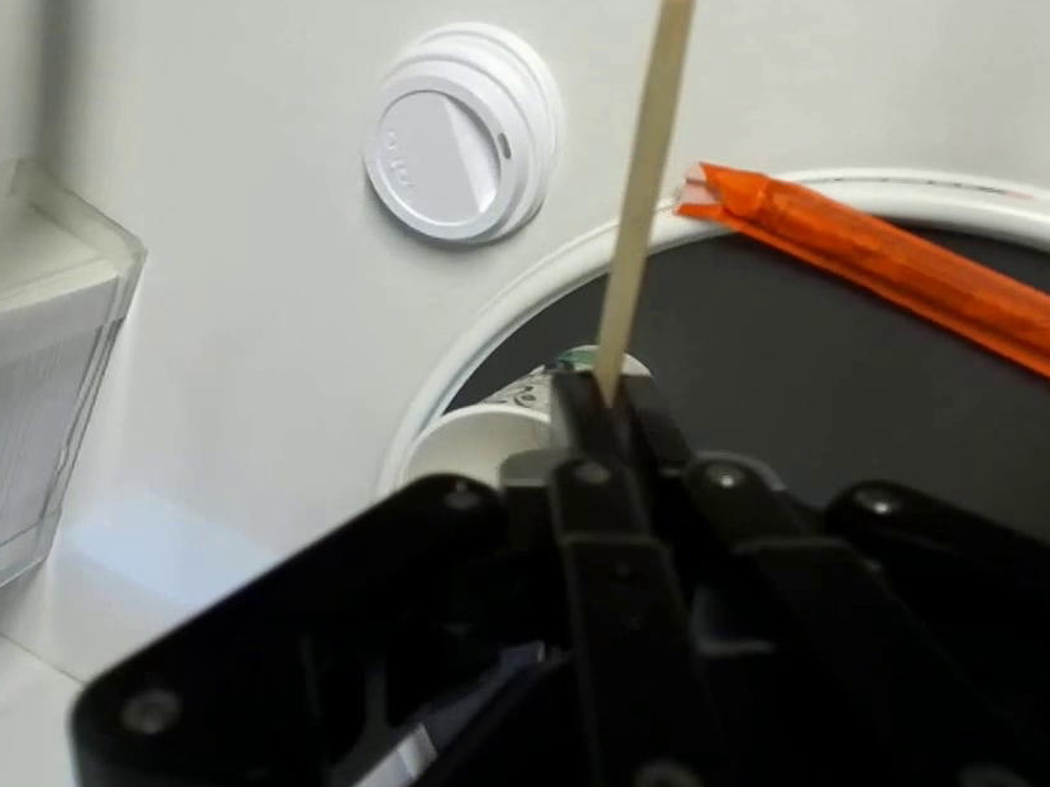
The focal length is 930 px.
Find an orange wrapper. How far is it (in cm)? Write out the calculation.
Position in the image: (1048, 335)
Opposite edges: (955, 332), (985, 267)
Size in pixels = √((985 − 955)² + (332 − 267)²) = 72 px
Real size ≈ 2.6 cm
Depth = focal length × real size / size in pixels = 930 × 2.6 / 72 = 33.6 cm
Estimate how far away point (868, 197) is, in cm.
33.6
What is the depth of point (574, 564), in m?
0.100
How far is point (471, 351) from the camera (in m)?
0.419
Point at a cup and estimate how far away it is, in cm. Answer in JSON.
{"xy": [480, 433], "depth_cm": 30.9}
